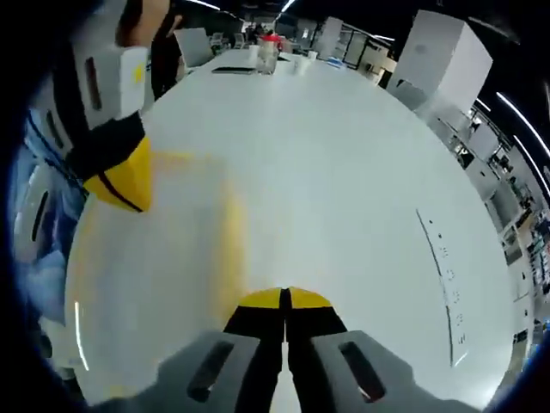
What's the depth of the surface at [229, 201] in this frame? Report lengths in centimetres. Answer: 20.7
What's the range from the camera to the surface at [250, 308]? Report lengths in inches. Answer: 3.2
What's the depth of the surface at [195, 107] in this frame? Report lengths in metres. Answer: 0.332
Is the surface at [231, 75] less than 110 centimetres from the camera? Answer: yes
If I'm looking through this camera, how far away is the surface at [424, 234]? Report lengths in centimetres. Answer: 23.7
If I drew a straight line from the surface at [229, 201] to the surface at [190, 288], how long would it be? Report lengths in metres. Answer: 0.109
